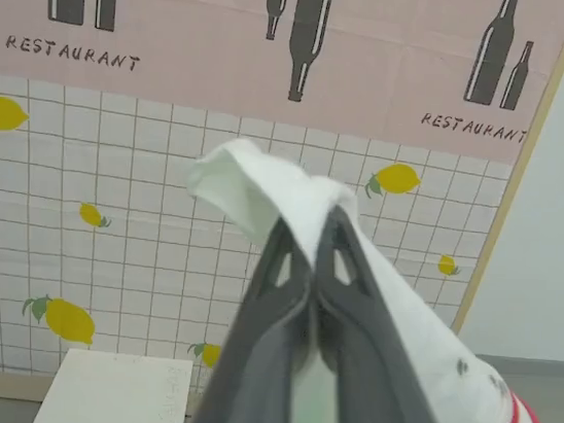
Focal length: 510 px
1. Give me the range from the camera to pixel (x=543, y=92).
Roughly 29.3 inches.
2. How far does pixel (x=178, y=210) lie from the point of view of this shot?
Roughly 30.7 inches.
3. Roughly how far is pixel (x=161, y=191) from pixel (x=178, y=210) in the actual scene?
Roughly 1.5 inches.
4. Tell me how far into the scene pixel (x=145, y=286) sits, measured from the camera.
Roughly 33.2 inches.
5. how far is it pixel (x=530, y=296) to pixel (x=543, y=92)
Roughly 22.1 inches.
